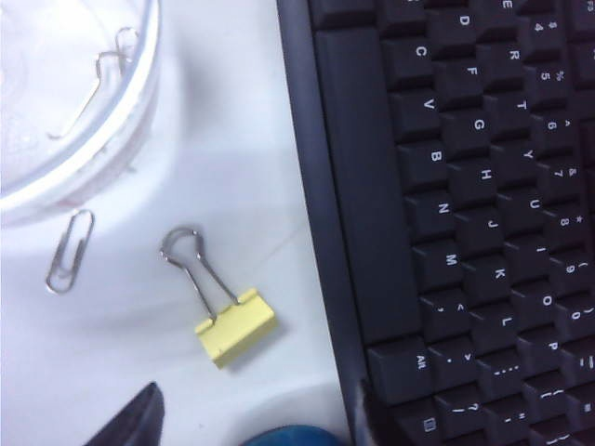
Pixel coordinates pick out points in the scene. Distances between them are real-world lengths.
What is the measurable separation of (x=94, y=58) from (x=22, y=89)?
0.95 inches

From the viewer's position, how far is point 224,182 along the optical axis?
155 mm

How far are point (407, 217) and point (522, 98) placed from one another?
0.216 ft

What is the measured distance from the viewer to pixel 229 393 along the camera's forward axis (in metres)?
0.156

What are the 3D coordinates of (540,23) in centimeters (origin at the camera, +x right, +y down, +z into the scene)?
(9.3, -7.7, 16.5)

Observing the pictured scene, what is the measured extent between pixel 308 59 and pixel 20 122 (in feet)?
0.315

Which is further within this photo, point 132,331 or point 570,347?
point 570,347

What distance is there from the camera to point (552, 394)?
6.70 inches

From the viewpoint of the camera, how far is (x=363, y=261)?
0.500 ft

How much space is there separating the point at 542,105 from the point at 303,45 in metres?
0.096

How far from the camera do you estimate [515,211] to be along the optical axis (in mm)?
164

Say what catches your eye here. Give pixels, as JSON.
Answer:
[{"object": "round transparent plastic box", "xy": [75, 111]}]

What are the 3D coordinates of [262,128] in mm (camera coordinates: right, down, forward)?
(-15, -35, 160)

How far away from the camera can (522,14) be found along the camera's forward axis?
0.535 ft

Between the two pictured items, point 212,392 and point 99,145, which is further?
point 212,392

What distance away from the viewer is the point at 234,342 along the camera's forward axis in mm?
143

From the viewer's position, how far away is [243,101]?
158mm
